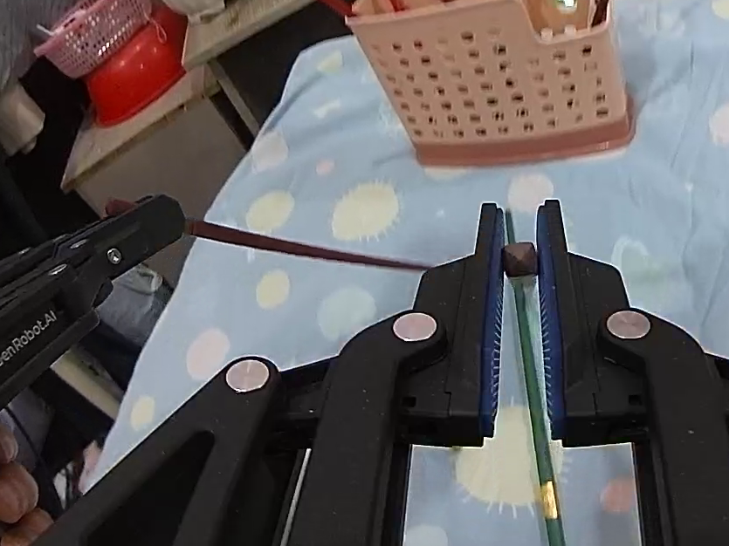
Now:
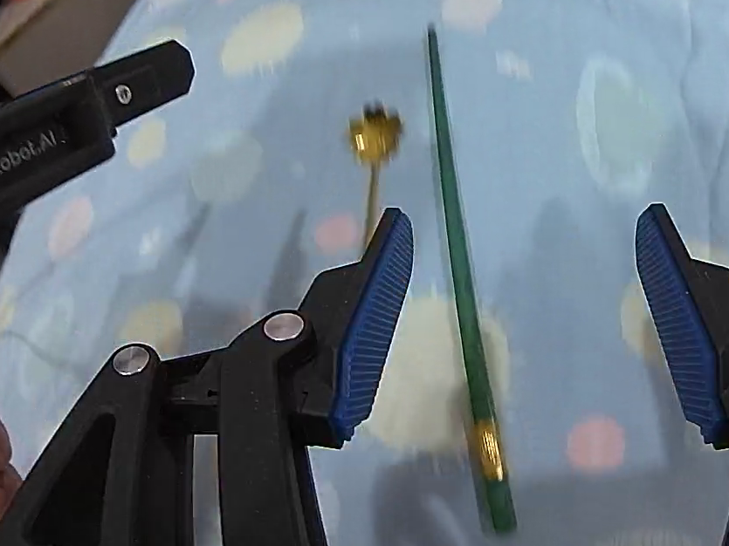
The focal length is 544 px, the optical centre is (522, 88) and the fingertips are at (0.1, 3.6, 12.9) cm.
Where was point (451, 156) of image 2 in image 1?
[524, 310]
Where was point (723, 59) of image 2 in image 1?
[714, 233]
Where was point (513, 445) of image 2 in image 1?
[565, 498]
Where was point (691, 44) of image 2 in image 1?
[692, 221]
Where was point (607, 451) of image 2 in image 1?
[626, 499]
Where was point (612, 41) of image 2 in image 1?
[635, 222]
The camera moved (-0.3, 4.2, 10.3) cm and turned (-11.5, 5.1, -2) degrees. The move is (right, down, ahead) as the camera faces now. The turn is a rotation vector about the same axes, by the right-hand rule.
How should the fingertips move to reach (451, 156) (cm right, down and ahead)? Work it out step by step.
Same point in image 1: (524, 310)
Lens distortion: too large to triangulate
Depth by eye ≈ 23.5 cm
Right of the camera = (x - centre x) × depth / focal length = (451 - 522) × 23.5 / 544 = -3.1 cm
Down from the camera = (y - centre y) × depth / focal length = (156 - 88) × 23.5 / 544 = 2.9 cm
Offset = (right, down, depth) - fingertips = (-3.1, 2.9, 23.5) - (0.1, 3.6, 12.9) = (-3.2, -0.7, 10.6) cm
Between the fingers? no
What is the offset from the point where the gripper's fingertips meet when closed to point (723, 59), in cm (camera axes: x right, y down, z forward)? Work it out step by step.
Same point in image 1: (714, 233)
Lens distortion: too large to triangulate
Depth by eye ≈ 23.8 cm
Right of the camera ≈ 9.2 cm
Down from the camera ≈ -1.3 cm
Offset = (right, down, depth) - fingertips = (9.2, -1.3, 23.8) - (0.1, 3.6, 12.9) = (9.1, -4.9, 10.9) cm
Between the fingers? no
